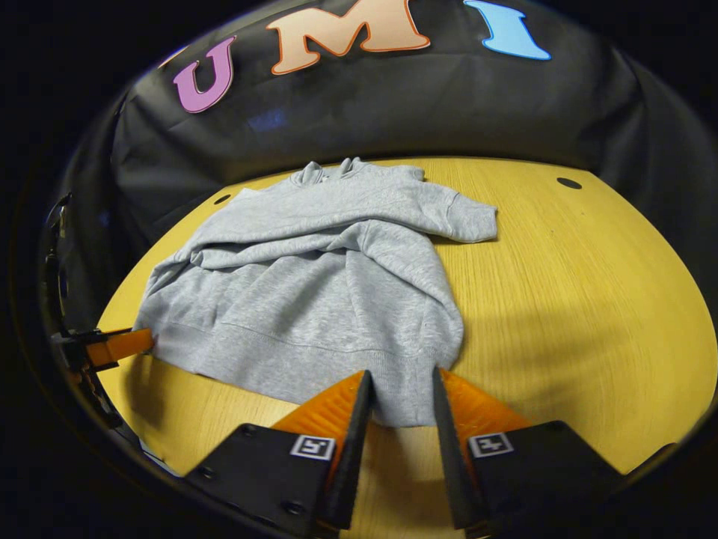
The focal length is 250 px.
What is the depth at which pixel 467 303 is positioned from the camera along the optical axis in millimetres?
173

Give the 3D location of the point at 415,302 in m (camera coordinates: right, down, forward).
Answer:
(0.044, 0.029, 0.185)

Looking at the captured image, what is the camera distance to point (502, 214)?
25.4cm

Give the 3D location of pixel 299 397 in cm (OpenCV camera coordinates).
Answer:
(-4.5, 9.7, 14.1)

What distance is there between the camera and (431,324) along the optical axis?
16.0cm

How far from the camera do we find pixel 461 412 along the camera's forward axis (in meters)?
0.08

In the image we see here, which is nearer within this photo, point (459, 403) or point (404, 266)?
point (459, 403)

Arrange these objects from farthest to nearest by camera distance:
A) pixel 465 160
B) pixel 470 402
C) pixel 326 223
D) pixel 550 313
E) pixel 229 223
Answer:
pixel 465 160 → pixel 229 223 → pixel 326 223 → pixel 550 313 → pixel 470 402

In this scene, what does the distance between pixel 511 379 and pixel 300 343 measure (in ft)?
0.51

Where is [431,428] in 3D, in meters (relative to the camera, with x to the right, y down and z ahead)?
(0.038, 0.107, 0.108)

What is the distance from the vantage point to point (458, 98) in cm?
35.4

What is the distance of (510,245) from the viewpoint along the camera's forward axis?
210 millimetres

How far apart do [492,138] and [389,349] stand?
20.99 inches

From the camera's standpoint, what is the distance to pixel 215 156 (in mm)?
534

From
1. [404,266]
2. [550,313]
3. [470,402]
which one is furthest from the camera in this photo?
[404,266]

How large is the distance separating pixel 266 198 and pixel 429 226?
30.7cm

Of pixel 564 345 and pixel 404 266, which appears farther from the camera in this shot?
pixel 404 266

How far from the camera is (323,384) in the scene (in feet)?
0.48

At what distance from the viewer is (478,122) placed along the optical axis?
381 millimetres

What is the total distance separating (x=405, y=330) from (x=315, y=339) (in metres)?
0.07

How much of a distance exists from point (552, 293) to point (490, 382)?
10.6cm

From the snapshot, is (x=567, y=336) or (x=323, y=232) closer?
(x=567, y=336)

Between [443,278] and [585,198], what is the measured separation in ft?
1.14
